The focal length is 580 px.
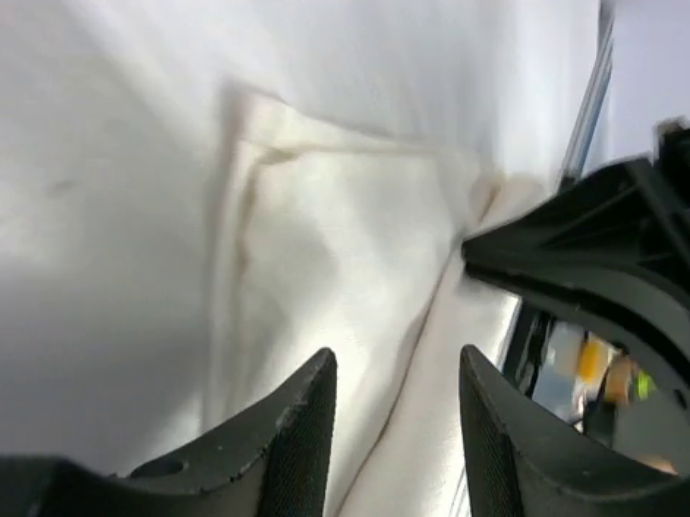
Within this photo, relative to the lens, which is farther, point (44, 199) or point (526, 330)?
point (526, 330)

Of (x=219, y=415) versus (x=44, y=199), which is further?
(x=219, y=415)

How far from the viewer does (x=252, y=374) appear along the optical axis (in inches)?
5.84

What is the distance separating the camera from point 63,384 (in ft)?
0.335

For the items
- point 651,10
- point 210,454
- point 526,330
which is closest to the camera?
point 210,454

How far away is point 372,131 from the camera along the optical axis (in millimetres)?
184

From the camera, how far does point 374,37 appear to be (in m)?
0.176

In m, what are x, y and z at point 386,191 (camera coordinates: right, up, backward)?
(0.014, 0.023, -0.199)

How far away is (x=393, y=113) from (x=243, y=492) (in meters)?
0.153

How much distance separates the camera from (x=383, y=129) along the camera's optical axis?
190 millimetres

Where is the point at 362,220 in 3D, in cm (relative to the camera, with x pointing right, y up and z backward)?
(0.6, 1.2, -18.7)

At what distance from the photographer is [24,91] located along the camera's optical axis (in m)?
0.090

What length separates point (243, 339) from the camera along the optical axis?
14.3cm

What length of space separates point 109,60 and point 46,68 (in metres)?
0.011

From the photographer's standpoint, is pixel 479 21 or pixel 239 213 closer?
pixel 239 213

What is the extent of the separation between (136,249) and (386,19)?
0.113 m

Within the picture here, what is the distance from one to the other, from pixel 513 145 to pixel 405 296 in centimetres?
15.3

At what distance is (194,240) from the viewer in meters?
0.124

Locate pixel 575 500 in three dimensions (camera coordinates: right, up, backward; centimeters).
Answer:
(2.0, -2.1, -4.8)

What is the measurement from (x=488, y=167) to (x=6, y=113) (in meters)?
0.244

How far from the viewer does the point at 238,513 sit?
61 mm

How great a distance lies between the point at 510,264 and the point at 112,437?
17.7 cm

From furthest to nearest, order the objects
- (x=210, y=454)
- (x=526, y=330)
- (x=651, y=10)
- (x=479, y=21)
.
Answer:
1. (x=651, y=10)
2. (x=526, y=330)
3. (x=479, y=21)
4. (x=210, y=454)
